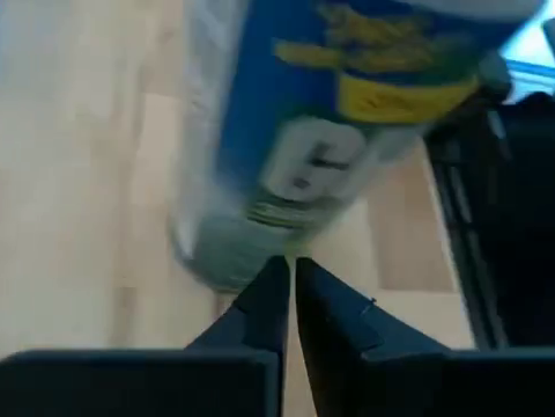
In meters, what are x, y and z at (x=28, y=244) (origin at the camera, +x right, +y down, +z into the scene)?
(-0.108, 0.016, 0.156)

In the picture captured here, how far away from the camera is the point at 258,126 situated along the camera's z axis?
8.3cm

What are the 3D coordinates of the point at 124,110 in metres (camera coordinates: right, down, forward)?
(-0.084, -0.053, 0.201)

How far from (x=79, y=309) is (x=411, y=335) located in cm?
13.8

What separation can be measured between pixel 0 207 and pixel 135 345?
3.43 inches

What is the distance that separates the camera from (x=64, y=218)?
16.5 centimetres

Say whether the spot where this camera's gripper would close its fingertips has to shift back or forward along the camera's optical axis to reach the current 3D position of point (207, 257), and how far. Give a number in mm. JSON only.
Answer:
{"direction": "forward", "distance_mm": 37}

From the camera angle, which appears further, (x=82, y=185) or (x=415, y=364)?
(x=82, y=185)

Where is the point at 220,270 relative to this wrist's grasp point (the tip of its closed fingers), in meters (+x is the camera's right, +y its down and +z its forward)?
(-0.028, 0.005, 0.041)

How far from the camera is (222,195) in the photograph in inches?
4.31

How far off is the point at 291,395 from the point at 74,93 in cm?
18.5

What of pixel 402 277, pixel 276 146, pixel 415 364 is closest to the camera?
pixel 415 364

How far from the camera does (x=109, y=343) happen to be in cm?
14.8

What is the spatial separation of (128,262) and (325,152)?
11.5cm

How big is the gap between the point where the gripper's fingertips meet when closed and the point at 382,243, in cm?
10.5

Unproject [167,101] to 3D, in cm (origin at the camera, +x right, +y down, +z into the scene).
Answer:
(-6.3, -6.1, 21.1)

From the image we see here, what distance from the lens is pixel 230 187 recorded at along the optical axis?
4.10 inches

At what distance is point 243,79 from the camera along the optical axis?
0.076m

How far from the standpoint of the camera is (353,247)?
0.643ft

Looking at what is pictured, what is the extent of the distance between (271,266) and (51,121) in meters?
0.157

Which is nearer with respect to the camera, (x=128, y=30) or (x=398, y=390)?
(x=398, y=390)

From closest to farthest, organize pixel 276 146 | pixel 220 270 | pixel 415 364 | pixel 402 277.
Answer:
pixel 415 364 → pixel 276 146 → pixel 220 270 → pixel 402 277

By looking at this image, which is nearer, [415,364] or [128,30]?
[415,364]

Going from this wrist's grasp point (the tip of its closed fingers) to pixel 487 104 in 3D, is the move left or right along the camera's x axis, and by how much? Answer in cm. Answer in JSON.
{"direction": "right", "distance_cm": 11.6}

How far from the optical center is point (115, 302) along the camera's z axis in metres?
0.155

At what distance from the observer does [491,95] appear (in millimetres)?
216

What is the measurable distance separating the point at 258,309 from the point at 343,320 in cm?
1.6
